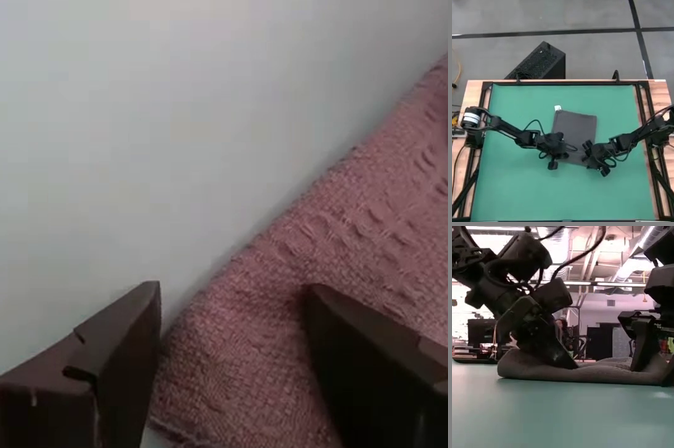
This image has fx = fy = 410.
Does the end effector need a leftward or rightward shift to align with the cloth near (266, 337)?

Right

For the tool to point directly at the cloth near (266, 337), does it move up or down in the camera picture?

Down

